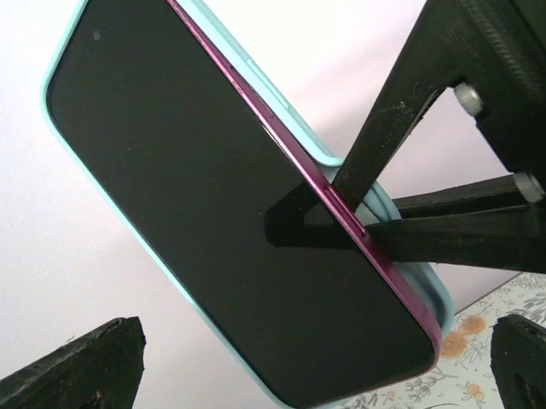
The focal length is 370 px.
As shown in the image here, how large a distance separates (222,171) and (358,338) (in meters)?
0.067

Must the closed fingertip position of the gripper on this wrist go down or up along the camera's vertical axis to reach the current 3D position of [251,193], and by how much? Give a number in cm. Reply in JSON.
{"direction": "up", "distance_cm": 3.7}

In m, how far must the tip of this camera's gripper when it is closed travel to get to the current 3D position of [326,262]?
0.022

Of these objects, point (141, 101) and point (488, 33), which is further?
point (141, 101)

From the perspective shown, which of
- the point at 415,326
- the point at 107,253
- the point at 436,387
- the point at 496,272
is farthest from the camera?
the point at 496,272

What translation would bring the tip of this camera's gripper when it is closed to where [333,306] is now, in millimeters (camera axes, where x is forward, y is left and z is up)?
(19, -7, 3)

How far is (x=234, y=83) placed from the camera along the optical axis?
0.100 m

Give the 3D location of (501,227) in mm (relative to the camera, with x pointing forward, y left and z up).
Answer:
(77, -51, -5)

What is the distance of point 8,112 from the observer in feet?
1.034

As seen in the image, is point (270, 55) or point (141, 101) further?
point (270, 55)

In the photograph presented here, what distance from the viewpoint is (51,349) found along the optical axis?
398mm

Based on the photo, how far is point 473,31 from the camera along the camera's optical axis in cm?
5.9

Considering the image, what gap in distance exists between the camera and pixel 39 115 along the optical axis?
12.58 inches

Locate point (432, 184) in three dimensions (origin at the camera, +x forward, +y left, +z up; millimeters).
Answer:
(411, -186, 23)

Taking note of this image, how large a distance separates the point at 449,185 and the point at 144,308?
36.5 cm

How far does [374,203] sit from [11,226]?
14.00 inches

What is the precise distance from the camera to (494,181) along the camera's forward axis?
0.100 meters

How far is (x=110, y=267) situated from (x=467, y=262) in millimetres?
361

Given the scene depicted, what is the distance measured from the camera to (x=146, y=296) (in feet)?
1.300

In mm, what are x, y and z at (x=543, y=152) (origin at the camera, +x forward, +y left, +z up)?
(61, -49, 9)

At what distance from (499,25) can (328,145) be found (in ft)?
1.054

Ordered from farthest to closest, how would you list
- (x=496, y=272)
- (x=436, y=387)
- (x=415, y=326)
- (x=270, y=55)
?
(x=496, y=272), (x=436, y=387), (x=270, y=55), (x=415, y=326)

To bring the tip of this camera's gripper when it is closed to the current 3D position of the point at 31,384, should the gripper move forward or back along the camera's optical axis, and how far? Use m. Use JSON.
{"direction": "back", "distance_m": 0.030}

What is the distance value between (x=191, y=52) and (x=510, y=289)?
51.5 cm

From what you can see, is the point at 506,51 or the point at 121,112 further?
the point at 121,112

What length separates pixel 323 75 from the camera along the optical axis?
352 millimetres

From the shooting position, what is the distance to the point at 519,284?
45.8cm
